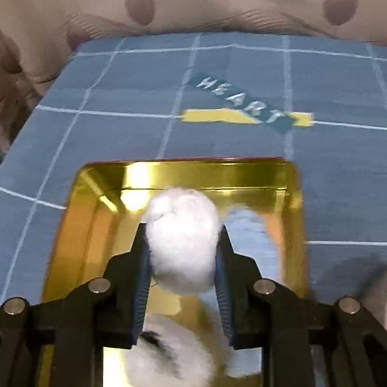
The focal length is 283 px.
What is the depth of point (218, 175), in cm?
22.3
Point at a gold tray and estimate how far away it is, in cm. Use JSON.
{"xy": [94, 207], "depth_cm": 24.2}
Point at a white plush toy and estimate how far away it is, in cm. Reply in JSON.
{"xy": [182, 237], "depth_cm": 10.8}
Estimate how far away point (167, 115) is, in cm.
31.1
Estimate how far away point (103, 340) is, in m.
0.061
